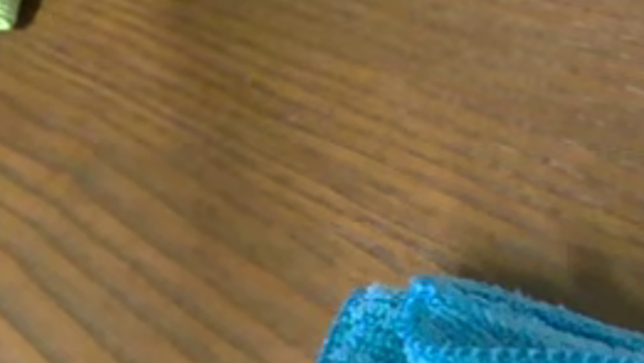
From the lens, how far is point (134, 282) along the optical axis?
0.773ft

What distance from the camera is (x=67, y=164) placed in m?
0.259

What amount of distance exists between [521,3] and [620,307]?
87mm

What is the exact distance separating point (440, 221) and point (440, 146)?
21 millimetres

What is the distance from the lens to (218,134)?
0.805ft

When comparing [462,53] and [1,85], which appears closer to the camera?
[462,53]

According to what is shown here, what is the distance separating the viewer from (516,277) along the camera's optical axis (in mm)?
202

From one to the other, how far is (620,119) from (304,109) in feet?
0.278

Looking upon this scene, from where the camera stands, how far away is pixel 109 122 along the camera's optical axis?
26.1 centimetres

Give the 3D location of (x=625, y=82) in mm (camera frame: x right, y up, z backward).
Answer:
(76, 24, -213)

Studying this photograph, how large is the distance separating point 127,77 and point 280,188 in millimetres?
72

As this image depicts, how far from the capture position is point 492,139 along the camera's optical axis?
0.218 m

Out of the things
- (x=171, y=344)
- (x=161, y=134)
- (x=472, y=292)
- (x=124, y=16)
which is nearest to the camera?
(x=472, y=292)

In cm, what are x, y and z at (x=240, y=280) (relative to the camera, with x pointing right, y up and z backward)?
(-2.3, -2.8, -22.5)

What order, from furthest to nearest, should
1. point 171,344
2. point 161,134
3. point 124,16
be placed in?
point 124,16 > point 161,134 > point 171,344

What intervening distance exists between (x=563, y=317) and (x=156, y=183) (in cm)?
12.6

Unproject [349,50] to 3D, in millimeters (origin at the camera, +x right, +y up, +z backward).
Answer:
(7, 38, -242)

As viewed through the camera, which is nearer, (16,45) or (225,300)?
(225,300)

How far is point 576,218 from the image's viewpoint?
20.4 cm

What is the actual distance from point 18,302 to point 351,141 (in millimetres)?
117

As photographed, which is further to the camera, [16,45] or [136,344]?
[16,45]

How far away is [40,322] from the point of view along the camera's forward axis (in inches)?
9.48

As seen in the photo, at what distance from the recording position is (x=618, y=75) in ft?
0.703
